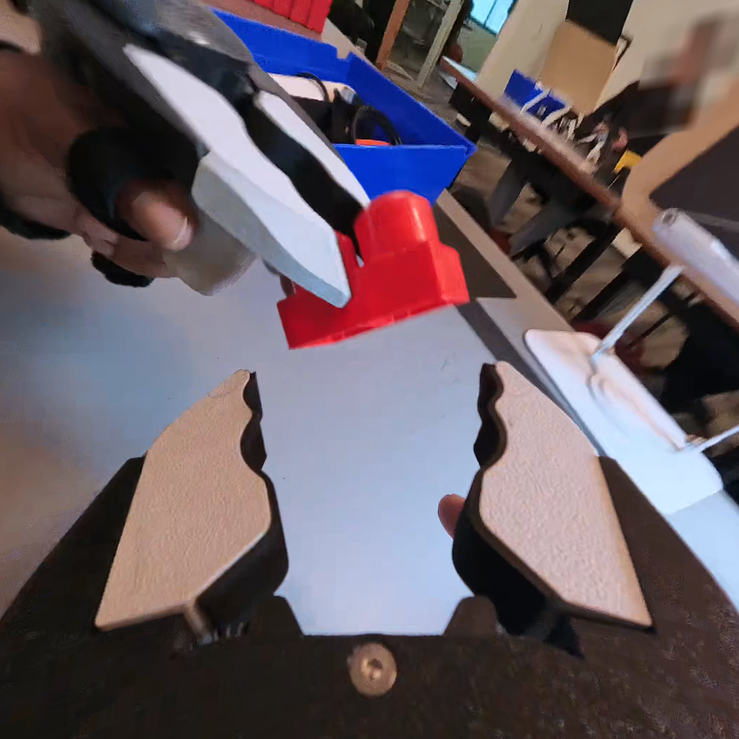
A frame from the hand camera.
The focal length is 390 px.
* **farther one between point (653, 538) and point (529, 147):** point (529, 147)
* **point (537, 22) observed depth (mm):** 4258
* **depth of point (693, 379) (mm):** 1771
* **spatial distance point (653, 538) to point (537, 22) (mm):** 5758
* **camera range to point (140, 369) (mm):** 224
